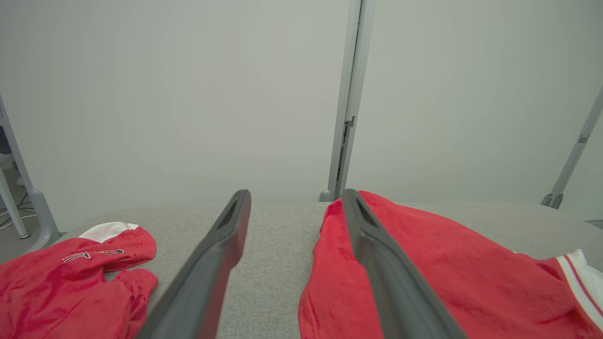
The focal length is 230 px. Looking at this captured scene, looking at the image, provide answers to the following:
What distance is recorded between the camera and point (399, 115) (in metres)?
0.745

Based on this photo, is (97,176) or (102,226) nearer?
(102,226)

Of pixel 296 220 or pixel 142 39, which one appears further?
pixel 142 39

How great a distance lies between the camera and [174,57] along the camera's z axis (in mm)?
608

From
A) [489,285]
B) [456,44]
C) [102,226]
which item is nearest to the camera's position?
[489,285]

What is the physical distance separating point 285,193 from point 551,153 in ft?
3.464

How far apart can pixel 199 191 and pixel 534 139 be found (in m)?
1.233

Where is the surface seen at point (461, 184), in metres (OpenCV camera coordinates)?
(0.616, 0.027, 0.875)

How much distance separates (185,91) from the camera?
644mm

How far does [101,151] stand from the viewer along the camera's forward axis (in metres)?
0.676

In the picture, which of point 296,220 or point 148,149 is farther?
point 148,149

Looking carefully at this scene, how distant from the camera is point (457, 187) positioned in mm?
878

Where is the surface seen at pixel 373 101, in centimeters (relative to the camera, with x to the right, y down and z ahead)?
(22.3, -23.9, 71.9)

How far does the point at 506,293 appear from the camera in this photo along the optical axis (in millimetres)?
239

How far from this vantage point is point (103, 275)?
0.252 meters

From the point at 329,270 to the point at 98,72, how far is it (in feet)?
2.535

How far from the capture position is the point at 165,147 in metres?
0.696

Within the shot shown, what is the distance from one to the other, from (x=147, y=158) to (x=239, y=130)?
0.299 m

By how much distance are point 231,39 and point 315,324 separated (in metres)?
0.675

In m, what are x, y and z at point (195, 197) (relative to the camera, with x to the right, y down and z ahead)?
(-0.357, 0.067, 0.770)

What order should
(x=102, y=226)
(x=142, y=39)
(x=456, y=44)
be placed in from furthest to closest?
(x=456, y=44), (x=142, y=39), (x=102, y=226)

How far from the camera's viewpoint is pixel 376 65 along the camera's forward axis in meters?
0.679

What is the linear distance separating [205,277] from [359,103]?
73.2 centimetres
